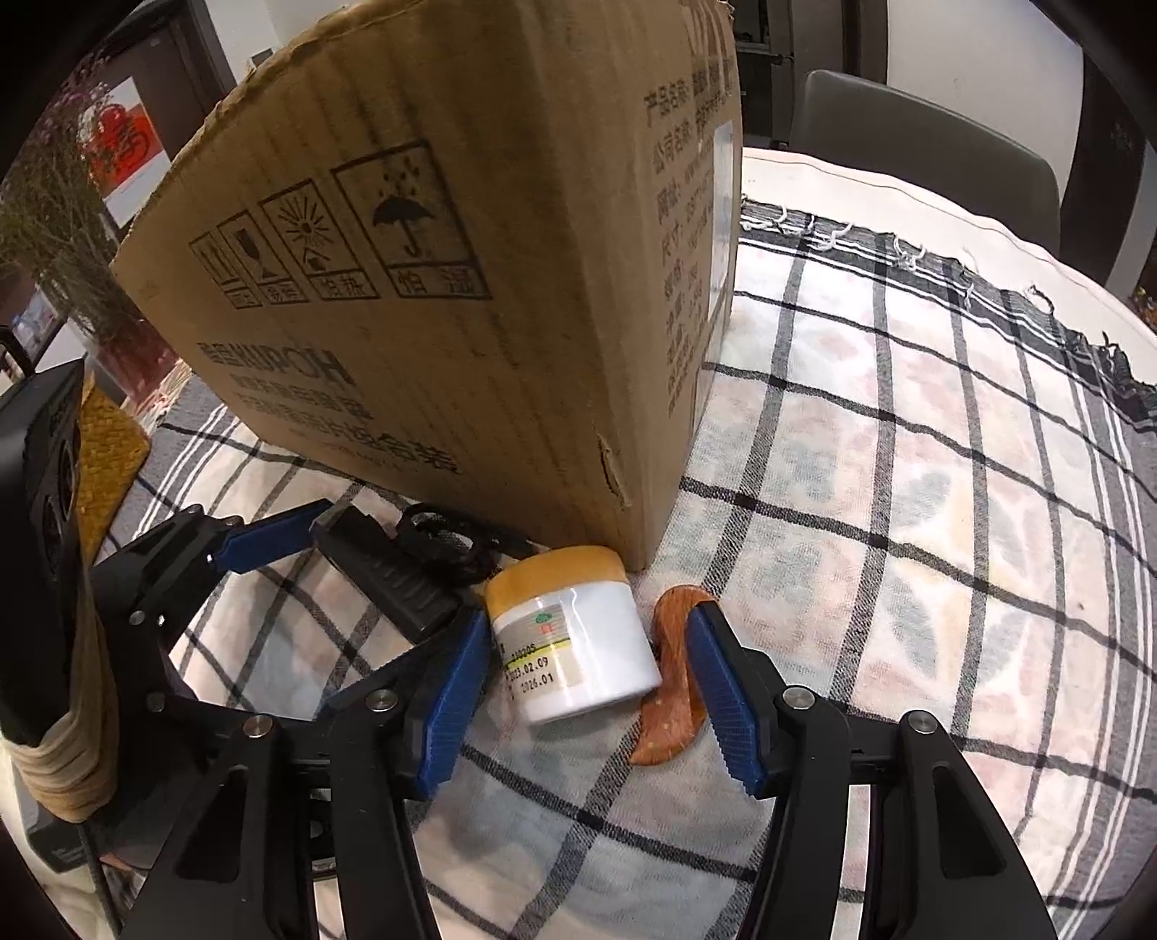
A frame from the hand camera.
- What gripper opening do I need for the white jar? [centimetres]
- 3.6cm.
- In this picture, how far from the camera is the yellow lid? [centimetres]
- 11.0cm.
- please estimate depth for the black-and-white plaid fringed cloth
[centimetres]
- 13.5cm.
